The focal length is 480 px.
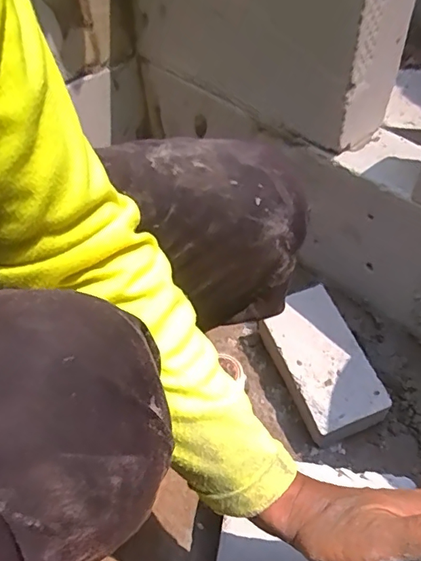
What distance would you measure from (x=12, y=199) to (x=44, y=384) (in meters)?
0.111

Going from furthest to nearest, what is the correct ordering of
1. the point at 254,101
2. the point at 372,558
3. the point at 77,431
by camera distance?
the point at 254,101 → the point at 372,558 → the point at 77,431

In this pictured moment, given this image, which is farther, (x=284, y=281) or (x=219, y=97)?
(x=219, y=97)

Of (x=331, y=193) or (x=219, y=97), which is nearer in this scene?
(x=331, y=193)

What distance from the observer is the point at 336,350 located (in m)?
0.609

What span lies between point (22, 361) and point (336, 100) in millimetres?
493

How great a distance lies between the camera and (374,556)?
235 millimetres

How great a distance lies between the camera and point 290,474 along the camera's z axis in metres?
0.287

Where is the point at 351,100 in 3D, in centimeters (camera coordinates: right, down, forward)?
(15.5, -19.0, 55.7)

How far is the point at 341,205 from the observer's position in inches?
24.45

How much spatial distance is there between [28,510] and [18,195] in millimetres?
151

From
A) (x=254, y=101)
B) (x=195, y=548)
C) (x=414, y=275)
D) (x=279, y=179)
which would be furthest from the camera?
(x=254, y=101)

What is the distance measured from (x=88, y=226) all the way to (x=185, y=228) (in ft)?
0.324

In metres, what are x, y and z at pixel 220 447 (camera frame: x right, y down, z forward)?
(0.006, 0.104, 0.286)

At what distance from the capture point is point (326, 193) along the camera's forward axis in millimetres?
630

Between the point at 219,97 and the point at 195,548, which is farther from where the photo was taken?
the point at 219,97

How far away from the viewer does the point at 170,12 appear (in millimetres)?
706

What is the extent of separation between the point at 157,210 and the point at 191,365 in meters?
0.126

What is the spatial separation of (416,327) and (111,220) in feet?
1.532

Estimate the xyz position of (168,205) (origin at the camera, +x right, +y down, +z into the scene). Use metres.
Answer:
(-0.029, -0.051, 0.370)

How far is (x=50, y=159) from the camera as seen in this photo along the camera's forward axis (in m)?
0.259

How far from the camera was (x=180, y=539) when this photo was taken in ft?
1.729

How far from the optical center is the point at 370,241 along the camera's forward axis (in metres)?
0.611
